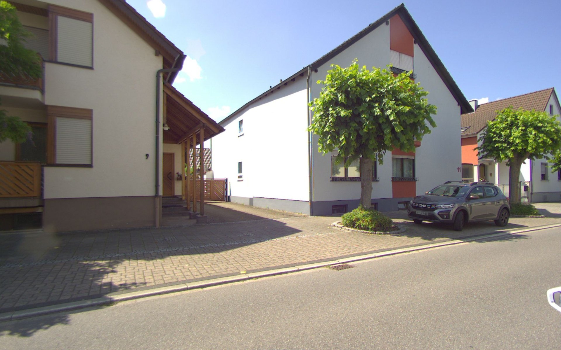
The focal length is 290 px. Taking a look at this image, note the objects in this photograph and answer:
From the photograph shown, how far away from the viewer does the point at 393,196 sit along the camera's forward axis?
15069 millimetres

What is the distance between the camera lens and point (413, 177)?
15.9 metres

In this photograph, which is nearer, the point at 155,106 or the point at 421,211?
the point at 155,106

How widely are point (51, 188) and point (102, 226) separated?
163 centimetres

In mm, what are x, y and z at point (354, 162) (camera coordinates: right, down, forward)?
(3561, -699, 14216)

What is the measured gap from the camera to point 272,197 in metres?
15.2

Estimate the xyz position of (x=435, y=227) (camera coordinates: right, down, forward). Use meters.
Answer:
(4.94, 1.58, 9.32)

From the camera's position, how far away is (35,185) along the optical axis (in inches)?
301

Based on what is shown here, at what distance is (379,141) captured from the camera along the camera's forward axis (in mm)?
9730

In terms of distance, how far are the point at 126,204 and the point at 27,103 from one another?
4066 millimetres

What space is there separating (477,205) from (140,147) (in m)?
11.5

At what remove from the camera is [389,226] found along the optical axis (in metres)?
9.08

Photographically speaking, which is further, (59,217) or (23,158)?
(23,158)

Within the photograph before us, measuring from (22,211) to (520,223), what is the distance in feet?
54.6

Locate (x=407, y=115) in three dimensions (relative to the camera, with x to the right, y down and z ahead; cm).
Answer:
(382, -182, 883)

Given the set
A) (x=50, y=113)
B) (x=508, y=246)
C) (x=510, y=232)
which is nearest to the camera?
(x=508, y=246)

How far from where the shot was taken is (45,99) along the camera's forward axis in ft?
26.2

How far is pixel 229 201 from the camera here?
57.2ft

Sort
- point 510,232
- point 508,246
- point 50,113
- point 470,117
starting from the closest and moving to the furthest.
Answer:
point 508,246
point 50,113
point 510,232
point 470,117

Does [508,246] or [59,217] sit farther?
[59,217]

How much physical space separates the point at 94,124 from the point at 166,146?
5.58m

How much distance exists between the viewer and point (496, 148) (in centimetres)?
1435

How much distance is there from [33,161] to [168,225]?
3777mm
